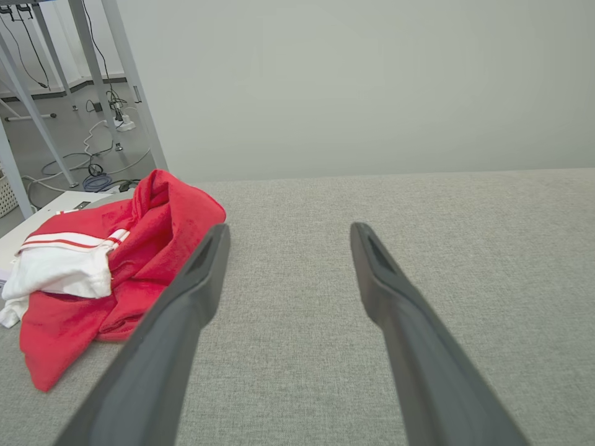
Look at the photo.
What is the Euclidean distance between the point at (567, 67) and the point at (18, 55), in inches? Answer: The distance from the point at (567, 67) to the point at (18, 55) is 118 inches.
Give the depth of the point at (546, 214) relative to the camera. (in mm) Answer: The camera is separated from the point at (546, 214) by 356 millimeters.
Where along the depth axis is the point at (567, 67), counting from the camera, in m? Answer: The distance between the lens and the point at (567, 67) is 0.55 meters.
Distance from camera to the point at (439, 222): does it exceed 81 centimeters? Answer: no
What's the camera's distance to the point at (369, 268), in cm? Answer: The distance between the lens and the point at (369, 268) is 9 centimeters.
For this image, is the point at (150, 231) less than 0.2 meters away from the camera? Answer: no
